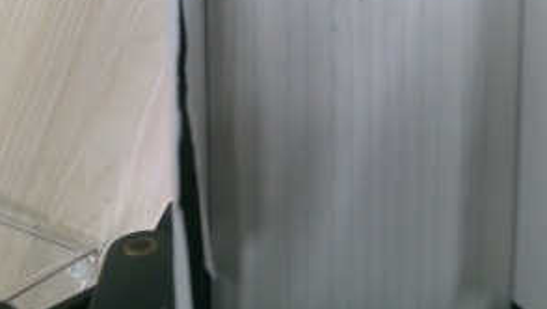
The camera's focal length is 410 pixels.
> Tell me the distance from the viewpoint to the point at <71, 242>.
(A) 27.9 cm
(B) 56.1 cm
A
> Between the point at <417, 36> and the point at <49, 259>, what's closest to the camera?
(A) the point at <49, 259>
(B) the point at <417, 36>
B
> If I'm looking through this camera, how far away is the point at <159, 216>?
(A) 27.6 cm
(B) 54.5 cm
A
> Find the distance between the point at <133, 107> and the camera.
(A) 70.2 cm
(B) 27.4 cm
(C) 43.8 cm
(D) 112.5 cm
B
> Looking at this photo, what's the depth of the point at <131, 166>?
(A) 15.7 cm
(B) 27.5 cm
B
